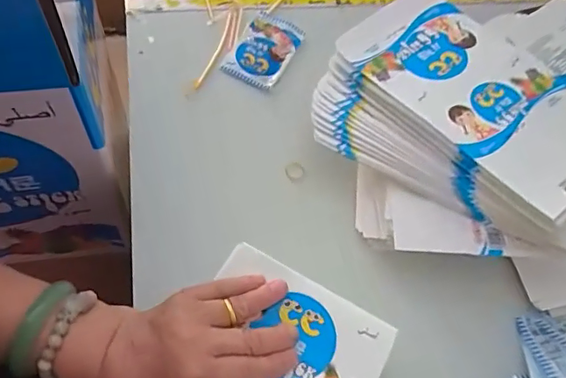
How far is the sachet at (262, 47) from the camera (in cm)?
57.7
